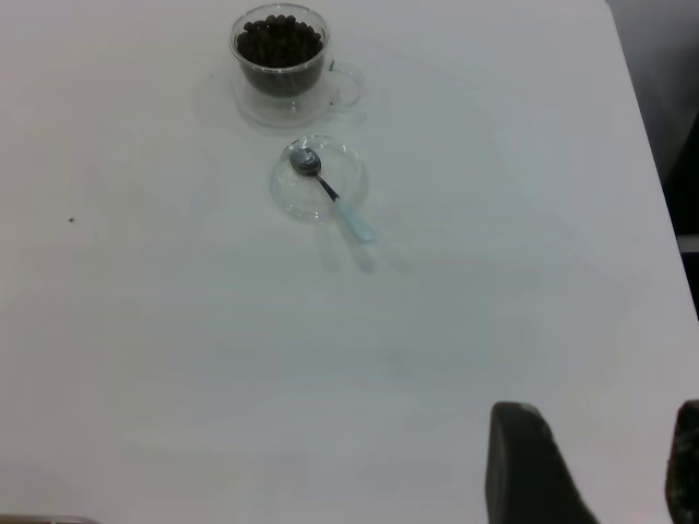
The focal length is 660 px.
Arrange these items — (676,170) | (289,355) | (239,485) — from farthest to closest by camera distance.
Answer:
1. (676,170)
2. (289,355)
3. (239,485)

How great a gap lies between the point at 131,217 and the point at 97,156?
0.258 feet

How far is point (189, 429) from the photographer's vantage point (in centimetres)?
47.2

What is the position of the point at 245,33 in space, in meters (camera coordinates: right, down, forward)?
(-0.087, -0.208, 0.588)

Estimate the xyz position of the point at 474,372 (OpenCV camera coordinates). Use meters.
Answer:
(0.097, 0.078, 0.497)

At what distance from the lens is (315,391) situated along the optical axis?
48.8 centimetres

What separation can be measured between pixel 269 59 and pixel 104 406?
0.317 metres

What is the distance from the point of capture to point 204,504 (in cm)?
44.5

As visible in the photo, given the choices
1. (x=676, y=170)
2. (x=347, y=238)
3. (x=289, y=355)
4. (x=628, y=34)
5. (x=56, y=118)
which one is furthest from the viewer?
(x=676, y=170)

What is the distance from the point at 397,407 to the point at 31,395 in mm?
264

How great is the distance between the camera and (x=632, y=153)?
0.610 metres

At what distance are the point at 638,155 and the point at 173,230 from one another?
1.377 ft

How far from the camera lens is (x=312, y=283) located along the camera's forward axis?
53.5 centimetres

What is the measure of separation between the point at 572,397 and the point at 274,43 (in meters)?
0.382

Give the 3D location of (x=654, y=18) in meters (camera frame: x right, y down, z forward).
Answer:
(0.407, -0.330, 0.879)

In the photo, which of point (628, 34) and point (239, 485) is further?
point (628, 34)

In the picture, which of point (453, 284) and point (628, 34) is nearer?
point (453, 284)

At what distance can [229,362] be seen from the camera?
1.636 feet

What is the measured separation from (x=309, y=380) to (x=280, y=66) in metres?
0.275

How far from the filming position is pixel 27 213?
0.567 meters

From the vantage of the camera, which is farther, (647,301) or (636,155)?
(636,155)

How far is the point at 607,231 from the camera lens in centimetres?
56.5

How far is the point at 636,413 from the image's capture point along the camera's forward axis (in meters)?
0.482
